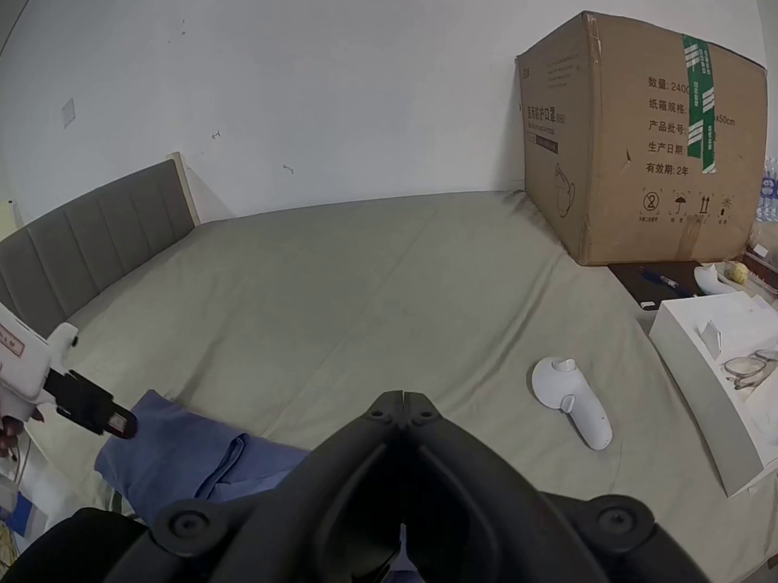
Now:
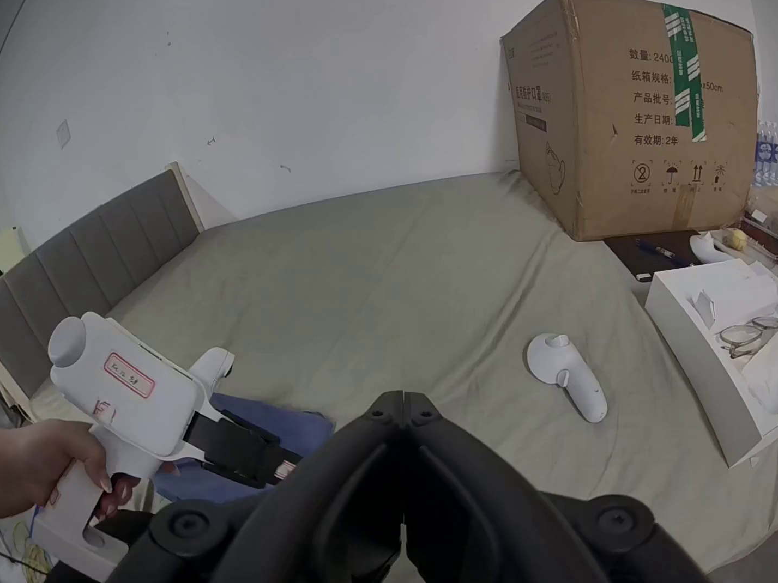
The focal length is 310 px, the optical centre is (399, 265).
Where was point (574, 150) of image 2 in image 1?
[586, 173]
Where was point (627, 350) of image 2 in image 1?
[631, 377]
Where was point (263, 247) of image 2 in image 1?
[259, 247]
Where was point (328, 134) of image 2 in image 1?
[335, 138]
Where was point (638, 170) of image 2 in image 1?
[647, 198]
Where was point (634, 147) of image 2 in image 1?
[645, 174]
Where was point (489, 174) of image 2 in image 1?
[493, 192]
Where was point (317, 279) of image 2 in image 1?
[314, 284]
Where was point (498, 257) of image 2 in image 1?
[502, 276]
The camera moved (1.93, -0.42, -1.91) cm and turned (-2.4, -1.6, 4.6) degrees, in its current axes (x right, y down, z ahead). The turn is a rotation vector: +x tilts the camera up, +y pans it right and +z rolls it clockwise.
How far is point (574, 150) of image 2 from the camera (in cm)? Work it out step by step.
In image 1: (586, 173)
Lens distortion: too large to triangulate
Depth ≈ 51.1 cm
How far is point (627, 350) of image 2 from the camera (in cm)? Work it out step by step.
In image 1: (631, 377)
Lens distortion: too large to triangulate
Depth ≈ 32.8 cm
